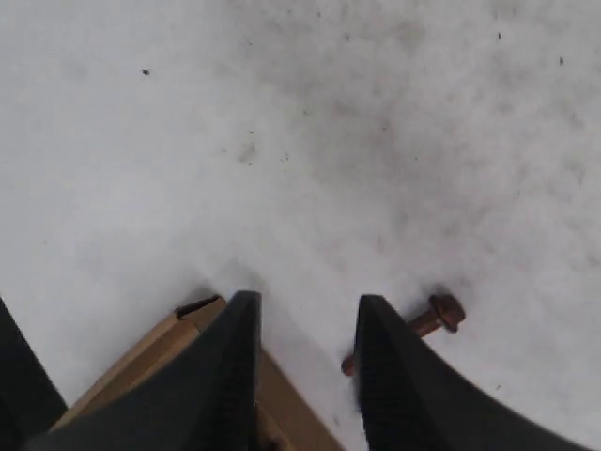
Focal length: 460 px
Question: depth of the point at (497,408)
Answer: 0.071 meters, roughly.

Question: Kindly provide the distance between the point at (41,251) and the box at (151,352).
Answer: Around 0.126 meters.

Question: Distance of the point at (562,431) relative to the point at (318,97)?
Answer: The distance is about 0.204 meters.

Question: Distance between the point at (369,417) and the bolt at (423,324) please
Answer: Best guess: 0.137 meters.

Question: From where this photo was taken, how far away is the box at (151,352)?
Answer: About 0.272 meters.

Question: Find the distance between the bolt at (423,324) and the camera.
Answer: Maybe 0.230 meters.

